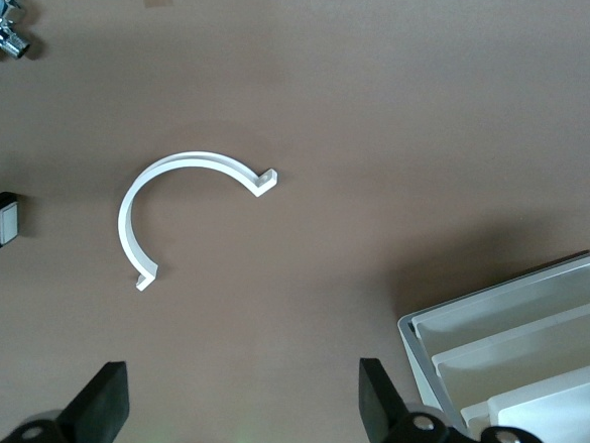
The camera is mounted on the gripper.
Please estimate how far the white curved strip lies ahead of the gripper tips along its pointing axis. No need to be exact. 0.23 metres
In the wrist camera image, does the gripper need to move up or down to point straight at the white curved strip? Up
